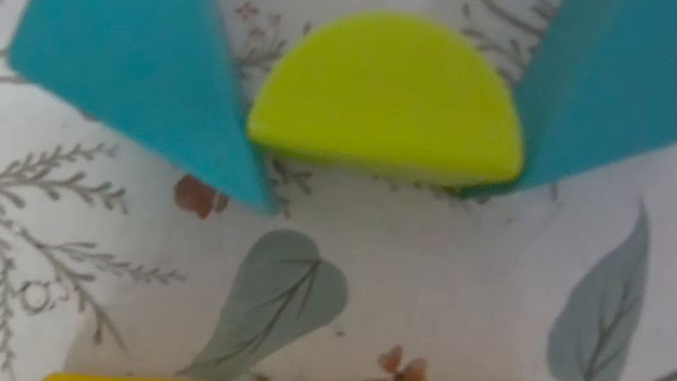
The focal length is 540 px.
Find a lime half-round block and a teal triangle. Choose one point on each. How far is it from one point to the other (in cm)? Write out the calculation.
Lime half-round block: pixel (383, 97), depth ~ 6.9 cm
Teal triangle: pixel (123, 44), depth ~ 7.1 cm
Difference in the image plane ~ 3.5 cm
Depth difference = 7.1 - 6.9 = 0.2 cm
Straight-line distance = sqrt(difference in the image plane**2 + depth difference**2) = sqrt(3.5**2 + 0.2**2) = 3.5 cm
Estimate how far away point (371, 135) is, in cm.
6.9
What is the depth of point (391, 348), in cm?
9.9
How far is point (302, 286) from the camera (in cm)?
10.0
